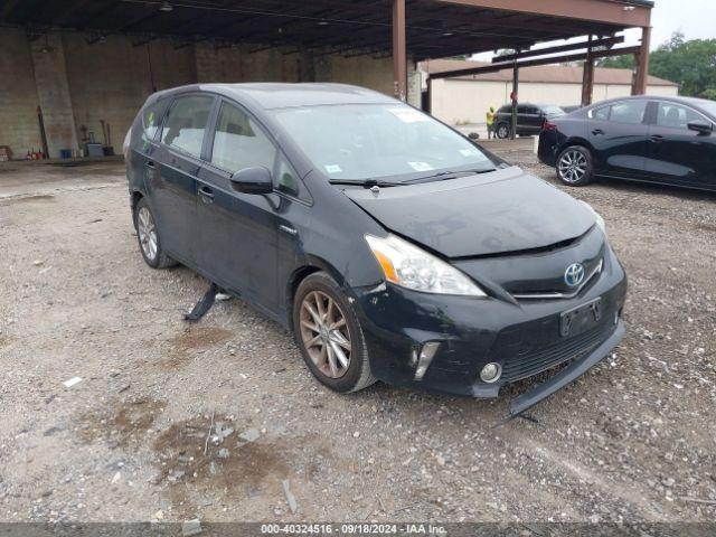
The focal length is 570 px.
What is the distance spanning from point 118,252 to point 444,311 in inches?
179

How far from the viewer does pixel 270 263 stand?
135 inches

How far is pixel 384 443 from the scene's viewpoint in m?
2.81

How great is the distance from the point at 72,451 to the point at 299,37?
21.4 meters

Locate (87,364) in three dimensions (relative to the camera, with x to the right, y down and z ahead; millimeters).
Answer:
(-1751, 620, 3684)

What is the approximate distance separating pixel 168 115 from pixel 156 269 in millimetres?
1450

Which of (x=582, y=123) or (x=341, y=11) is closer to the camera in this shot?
(x=582, y=123)

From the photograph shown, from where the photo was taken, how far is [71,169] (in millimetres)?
14781

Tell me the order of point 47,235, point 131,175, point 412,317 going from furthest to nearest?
point 47,235
point 131,175
point 412,317

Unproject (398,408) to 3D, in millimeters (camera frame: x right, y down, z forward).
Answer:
(221, 760, 3074)

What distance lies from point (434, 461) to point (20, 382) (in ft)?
8.41

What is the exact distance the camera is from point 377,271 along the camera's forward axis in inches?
107

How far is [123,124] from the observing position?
21.5 metres

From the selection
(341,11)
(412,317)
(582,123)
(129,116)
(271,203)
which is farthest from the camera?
(129,116)

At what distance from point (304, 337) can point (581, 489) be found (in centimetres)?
162

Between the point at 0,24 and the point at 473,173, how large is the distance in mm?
20218

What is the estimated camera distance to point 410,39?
22406 millimetres

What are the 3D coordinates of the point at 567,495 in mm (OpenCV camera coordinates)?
(905, 977, 2451)

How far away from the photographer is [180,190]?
4.31 m

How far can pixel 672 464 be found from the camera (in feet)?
8.56

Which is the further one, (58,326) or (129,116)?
(129,116)

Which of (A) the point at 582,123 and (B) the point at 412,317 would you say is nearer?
(B) the point at 412,317

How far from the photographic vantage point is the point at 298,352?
369 centimetres
